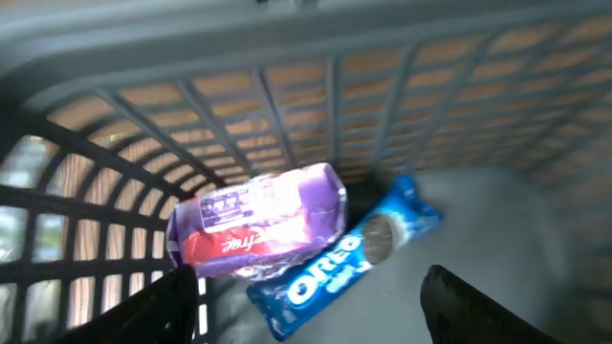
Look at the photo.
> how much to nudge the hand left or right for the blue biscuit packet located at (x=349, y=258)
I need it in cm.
3.9 centimeters right
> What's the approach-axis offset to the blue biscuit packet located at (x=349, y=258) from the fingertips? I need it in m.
0.159 meters
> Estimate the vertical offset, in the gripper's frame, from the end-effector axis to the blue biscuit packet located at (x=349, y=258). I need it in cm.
13.1 centimeters down
